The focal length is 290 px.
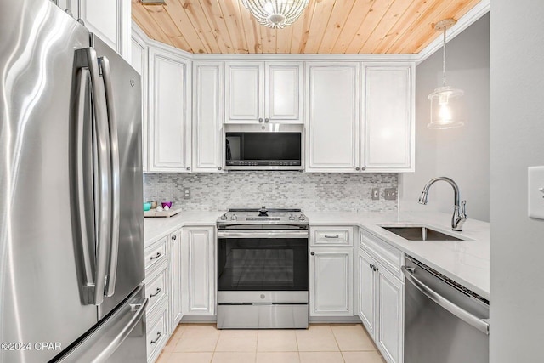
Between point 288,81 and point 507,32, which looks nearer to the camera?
point 507,32

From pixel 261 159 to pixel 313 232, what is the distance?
0.82 metres

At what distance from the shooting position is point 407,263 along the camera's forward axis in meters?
1.59

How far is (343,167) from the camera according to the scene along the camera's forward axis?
9.27ft

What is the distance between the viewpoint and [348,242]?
251 cm

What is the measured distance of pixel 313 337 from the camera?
7.76ft

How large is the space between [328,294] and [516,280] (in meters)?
2.00

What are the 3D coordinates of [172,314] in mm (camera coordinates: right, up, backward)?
(-775, -1036, -2283)

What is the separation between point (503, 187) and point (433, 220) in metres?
1.88

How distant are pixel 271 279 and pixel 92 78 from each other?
2.05 m

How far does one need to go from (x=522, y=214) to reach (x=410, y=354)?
48.8 inches

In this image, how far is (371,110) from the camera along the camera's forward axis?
2.81 m

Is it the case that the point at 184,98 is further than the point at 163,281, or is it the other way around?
the point at 184,98

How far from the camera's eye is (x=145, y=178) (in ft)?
9.78

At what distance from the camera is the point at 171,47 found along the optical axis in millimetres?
2631

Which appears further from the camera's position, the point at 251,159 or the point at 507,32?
the point at 251,159

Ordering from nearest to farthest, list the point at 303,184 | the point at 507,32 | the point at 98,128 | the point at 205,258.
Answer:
the point at 507,32
the point at 98,128
the point at 205,258
the point at 303,184

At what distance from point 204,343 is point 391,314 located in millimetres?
1418

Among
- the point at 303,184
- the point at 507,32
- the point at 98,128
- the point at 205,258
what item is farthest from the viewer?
the point at 303,184

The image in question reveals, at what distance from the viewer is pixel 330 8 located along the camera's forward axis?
2.00 metres

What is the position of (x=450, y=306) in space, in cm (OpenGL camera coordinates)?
(68, -48, -112)

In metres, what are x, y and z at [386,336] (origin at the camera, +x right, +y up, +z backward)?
(0.73, -0.99, -1.87)

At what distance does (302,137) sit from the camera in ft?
9.12
